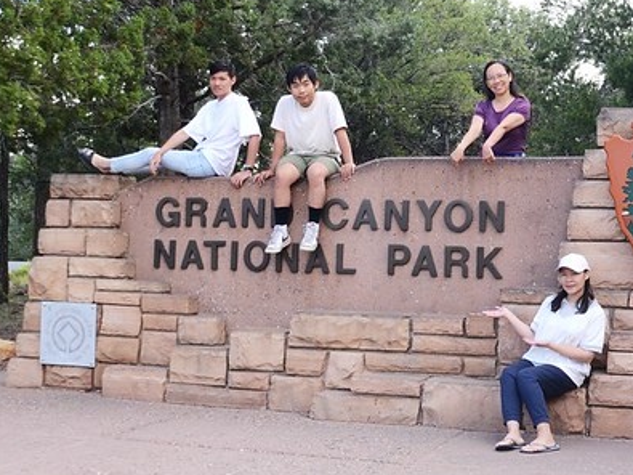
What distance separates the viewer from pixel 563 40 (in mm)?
16990

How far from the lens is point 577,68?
18110mm

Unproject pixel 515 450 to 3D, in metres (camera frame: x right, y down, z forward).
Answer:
(1.20, 1.28, 6.61)

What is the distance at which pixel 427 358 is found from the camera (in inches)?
311

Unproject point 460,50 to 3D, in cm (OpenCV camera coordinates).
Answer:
(347, -450, 2619)

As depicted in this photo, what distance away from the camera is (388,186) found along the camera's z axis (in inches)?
332

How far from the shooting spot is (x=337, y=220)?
28.1 ft

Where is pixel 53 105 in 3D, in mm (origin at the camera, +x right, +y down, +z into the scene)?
(-3203, -1628, 13848)

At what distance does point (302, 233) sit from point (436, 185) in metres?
1.15

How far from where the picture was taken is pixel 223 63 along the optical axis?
9009mm

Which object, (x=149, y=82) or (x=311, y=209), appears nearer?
(x=311, y=209)

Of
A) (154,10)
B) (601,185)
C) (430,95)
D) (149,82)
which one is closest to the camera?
(601,185)

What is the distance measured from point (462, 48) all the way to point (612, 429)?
20.5 m

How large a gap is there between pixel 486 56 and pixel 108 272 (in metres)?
20.4

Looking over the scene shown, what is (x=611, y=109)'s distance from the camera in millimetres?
7563

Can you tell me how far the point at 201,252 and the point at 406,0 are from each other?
12273 millimetres

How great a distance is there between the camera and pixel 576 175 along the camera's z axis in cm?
785

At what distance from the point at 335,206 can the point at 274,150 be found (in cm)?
65

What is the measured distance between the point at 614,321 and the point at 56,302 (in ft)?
14.9

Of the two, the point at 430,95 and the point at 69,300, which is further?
the point at 430,95

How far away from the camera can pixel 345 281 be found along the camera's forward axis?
855 centimetres

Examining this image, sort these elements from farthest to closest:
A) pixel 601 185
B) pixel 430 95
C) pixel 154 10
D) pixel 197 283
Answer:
pixel 430 95, pixel 154 10, pixel 197 283, pixel 601 185

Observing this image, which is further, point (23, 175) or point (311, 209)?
point (23, 175)
